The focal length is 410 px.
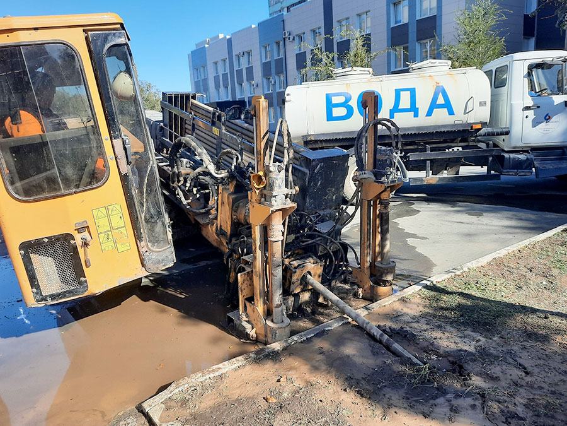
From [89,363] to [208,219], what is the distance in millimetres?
1877

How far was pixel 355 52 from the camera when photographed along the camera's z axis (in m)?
15.9

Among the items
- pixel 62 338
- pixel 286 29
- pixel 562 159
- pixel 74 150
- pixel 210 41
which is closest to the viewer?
pixel 74 150

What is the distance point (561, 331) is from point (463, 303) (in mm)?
812

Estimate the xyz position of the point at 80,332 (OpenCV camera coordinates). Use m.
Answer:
(-2.05, 1.20, 4.12)

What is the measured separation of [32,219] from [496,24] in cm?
1693

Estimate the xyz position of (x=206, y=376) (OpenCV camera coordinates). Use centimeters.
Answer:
(-57, 120, 301)

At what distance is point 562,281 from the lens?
4.45 m

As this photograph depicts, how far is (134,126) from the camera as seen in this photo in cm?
357

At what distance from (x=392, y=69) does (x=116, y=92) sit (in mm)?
18752

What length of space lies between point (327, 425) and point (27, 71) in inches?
128

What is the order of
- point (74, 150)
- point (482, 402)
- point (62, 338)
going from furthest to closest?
point (62, 338) → point (74, 150) → point (482, 402)

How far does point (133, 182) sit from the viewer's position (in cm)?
354

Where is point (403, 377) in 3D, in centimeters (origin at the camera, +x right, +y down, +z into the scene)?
(86, 117, 292)

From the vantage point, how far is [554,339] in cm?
332

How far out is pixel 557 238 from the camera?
5.78 meters

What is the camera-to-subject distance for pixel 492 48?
1303 cm

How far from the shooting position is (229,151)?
4141 mm

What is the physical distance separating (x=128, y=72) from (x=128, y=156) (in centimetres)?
73

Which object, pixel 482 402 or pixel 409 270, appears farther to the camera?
pixel 409 270

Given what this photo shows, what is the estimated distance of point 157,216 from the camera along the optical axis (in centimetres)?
378

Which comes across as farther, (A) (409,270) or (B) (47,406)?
(A) (409,270)
